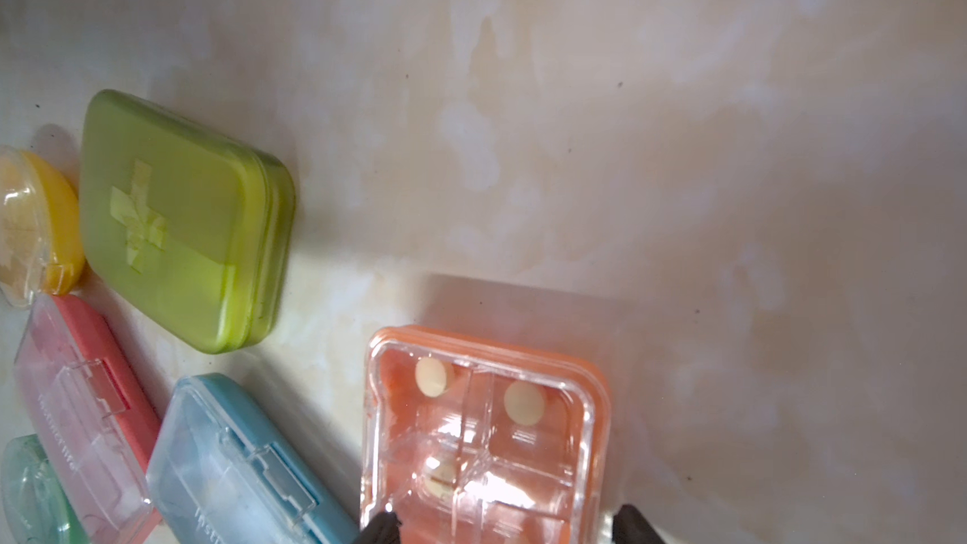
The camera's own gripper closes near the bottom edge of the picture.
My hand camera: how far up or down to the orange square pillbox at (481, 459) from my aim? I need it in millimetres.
up by 10mm
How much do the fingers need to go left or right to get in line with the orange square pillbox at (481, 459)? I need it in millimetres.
left by 8mm
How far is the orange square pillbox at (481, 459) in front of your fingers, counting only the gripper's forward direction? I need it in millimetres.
14mm
